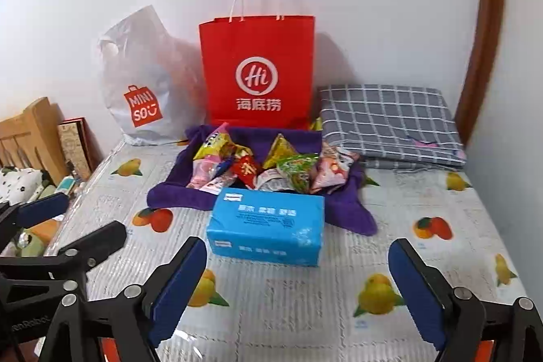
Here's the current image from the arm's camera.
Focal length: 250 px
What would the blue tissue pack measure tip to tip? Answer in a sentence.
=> At its longest, the blue tissue pack measures roughly 150 mm.
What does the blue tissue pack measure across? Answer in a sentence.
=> The real-world width of the blue tissue pack is close to 99 mm.
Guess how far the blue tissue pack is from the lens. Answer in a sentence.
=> In camera coordinates, the blue tissue pack has a depth of 315 mm.
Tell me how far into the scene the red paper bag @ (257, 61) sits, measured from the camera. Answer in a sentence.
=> Looking through the camera, the red paper bag @ (257, 61) is about 454 mm away.
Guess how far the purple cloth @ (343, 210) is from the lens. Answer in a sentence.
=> The depth of the purple cloth @ (343, 210) is 381 mm.
